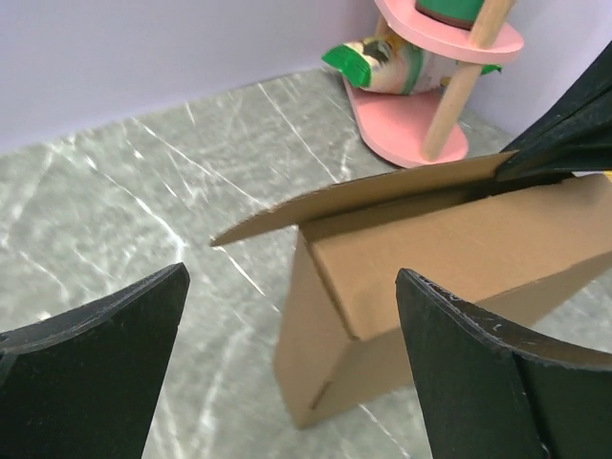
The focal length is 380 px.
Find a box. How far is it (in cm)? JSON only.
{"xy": [513, 246], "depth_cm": 22.6}
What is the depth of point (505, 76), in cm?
71.5
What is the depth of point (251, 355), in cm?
35.3
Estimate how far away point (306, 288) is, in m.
0.22
